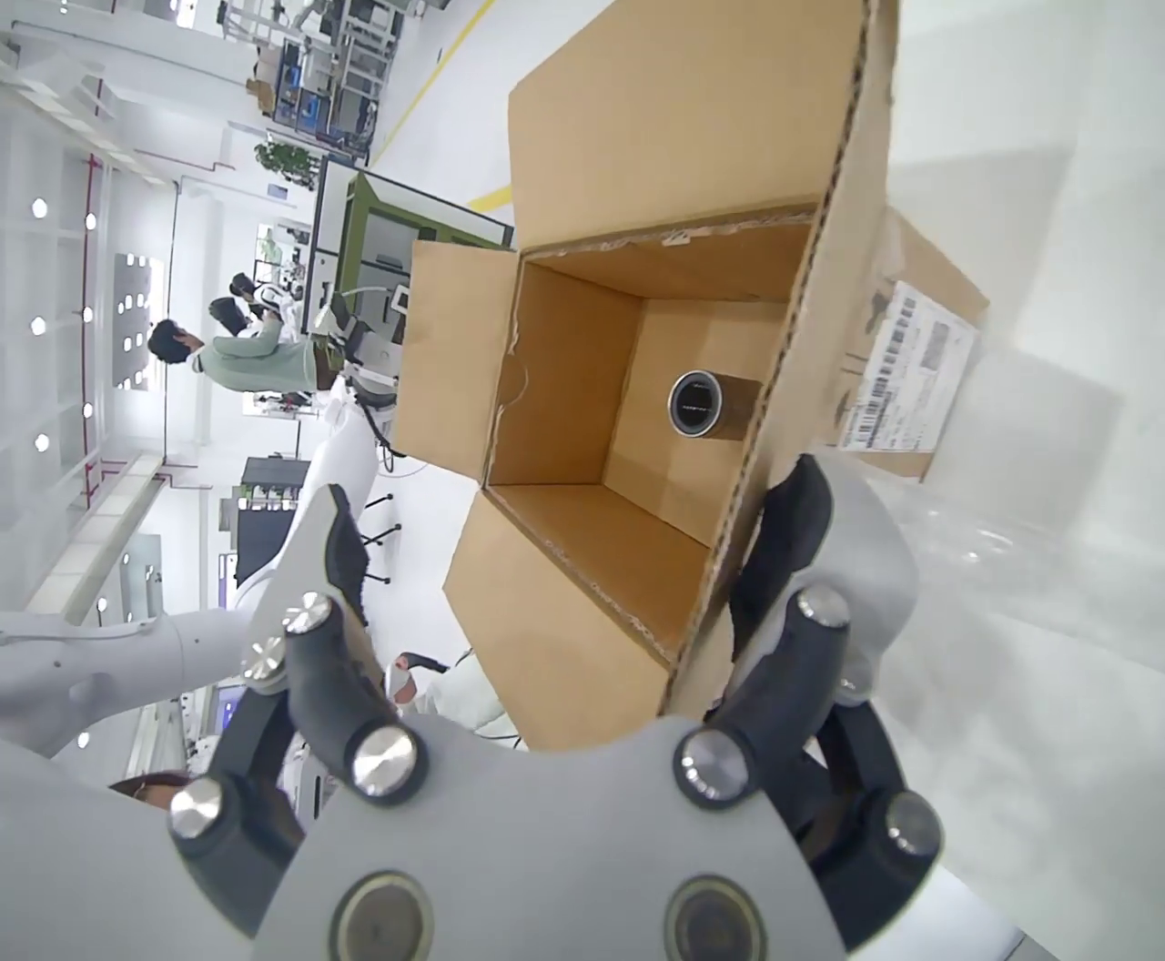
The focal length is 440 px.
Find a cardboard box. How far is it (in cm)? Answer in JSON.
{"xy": [892, 331], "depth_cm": 17.6}
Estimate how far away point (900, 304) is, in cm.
17.2
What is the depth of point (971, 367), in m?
0.245
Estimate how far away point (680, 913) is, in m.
0.043
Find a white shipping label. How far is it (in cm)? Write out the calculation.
Position in the image: (920, 355)
Edges: (884, 450), (938, 304)
Apparent span = sqrt((938 - 884)^2 + (450 - 304)^2) = 156 px
Real span ≈ 7.4 cm
Depth = focal length * real span / apparent span = 440 * 7.4 / 156 = 20.9 cm
